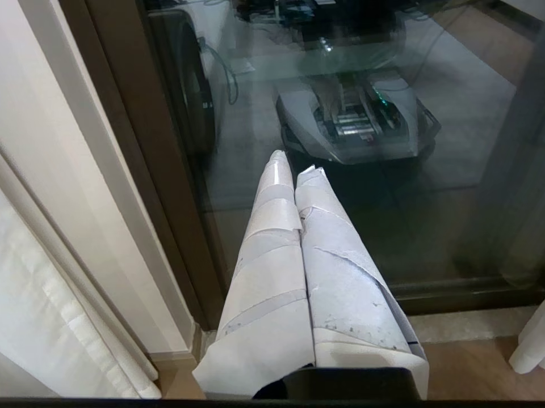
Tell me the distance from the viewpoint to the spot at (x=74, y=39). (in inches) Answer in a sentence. The camera is separated from the spot at (x=74, y=39) by 20.4 inches.
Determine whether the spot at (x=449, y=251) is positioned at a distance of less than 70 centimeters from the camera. nope
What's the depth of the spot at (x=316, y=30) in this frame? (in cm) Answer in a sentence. The estimated depth of the spot at (x=316, y=30) from the camera is 57.4 centimeters.
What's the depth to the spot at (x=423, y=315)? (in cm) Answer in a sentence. The spot at (x=423, y=315) sits 103.5 centimeters from the camera.
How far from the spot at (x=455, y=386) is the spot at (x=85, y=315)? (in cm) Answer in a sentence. The 3D distance between the spot at (x=85, y=315) and the spot at (x=455, y=386) comes to 86.0 centimeters.
